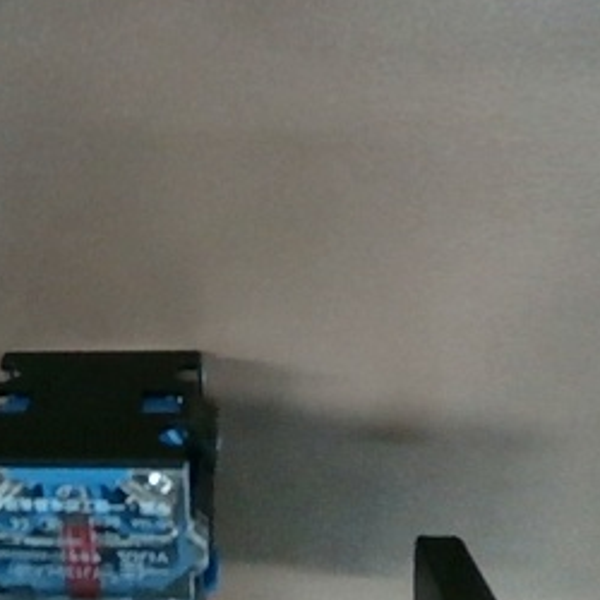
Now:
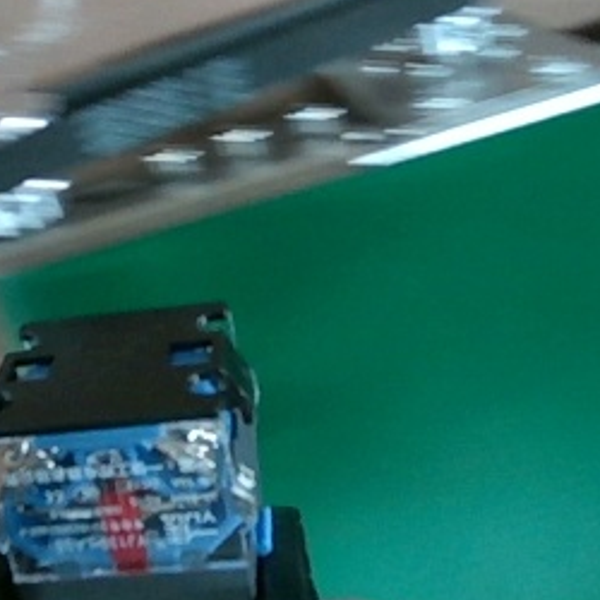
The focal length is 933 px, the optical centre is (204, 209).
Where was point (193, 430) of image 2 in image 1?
moved
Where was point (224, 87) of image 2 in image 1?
out of view
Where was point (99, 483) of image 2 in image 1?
moved
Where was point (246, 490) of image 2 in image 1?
moved
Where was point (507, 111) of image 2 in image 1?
out of view
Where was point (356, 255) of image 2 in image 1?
out of view
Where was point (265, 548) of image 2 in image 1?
on the gripper
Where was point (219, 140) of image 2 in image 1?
out of view
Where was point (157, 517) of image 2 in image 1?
moved
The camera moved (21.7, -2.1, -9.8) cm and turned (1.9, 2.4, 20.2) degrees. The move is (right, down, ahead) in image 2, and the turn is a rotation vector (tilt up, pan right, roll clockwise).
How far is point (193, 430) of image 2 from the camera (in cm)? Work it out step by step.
Same point in image 1: it moved, so can't triangulate
Depth by eye: about 11.6 cm
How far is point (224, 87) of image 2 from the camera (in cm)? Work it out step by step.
Same point in image 1: out of view, so can't triangulate
Depth by eye: about 18.3 cm
